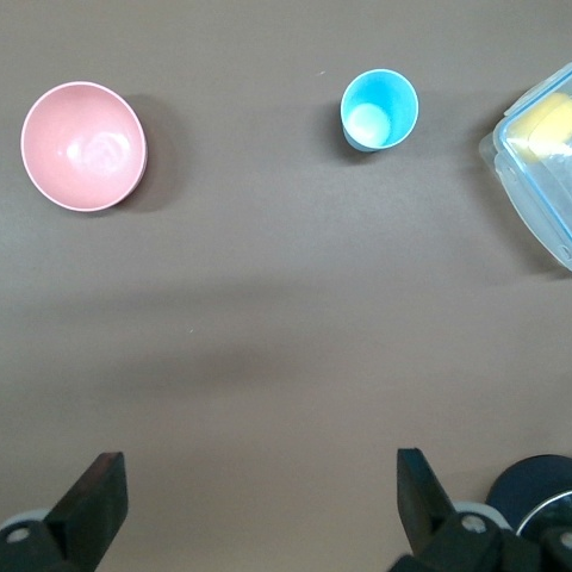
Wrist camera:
Hit the blue cup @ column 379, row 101 sideways toward the farthest side edge of the frame. Which way is that, left or right?
[a] left
[b] right
Answer:
a
Does the pink bowl @ column 82, row 137 appear somewhere other than right of the photo's centre?
[a] yes
[b] no
Answer:
a
